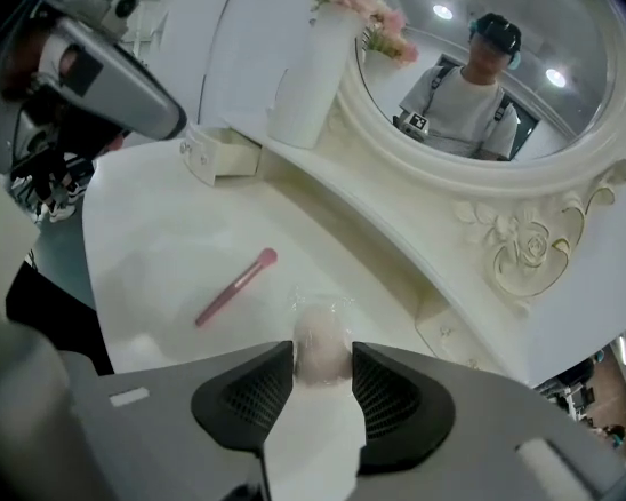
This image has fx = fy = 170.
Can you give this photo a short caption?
A gripper works at a white vanity table with an ornate mirror that reflects a person in a cap.
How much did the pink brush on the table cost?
I can't tell what the brush cost from this photo.
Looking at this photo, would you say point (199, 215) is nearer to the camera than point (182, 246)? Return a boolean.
False
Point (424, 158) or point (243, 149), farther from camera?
Point (243, 149).
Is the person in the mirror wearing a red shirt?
No, the person reflected in the mirror is wearing a white shirt.
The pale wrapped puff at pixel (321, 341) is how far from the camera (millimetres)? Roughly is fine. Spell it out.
Ninety-eight millimetres.
